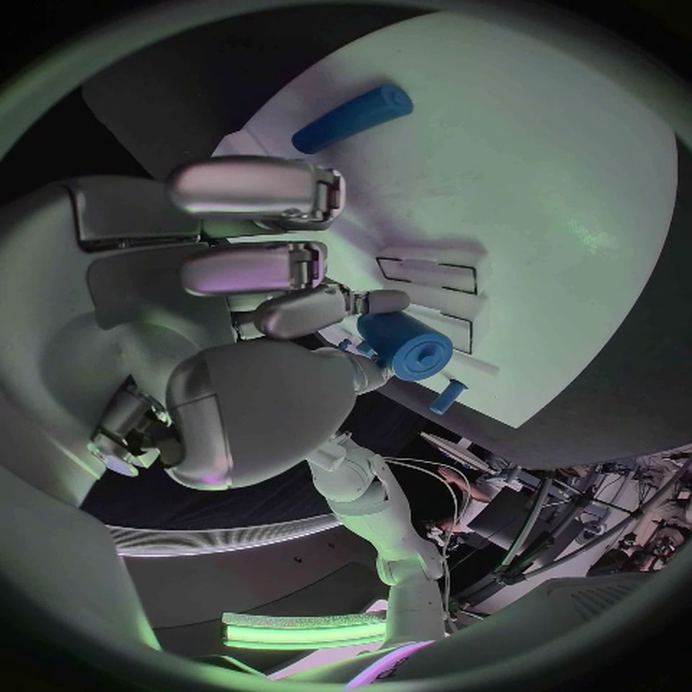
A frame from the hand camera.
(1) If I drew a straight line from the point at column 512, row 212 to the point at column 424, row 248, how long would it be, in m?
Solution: 0.049 m
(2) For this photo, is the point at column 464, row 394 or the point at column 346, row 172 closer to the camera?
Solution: the point at column 346, row 172
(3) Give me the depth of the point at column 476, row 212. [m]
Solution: 0.070 m
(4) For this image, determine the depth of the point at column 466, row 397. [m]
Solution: 0.249 m
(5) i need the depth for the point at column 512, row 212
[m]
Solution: 0.060 m
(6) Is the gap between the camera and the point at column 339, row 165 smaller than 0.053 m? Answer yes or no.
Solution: no
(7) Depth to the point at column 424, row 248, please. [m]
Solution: 0.105 m
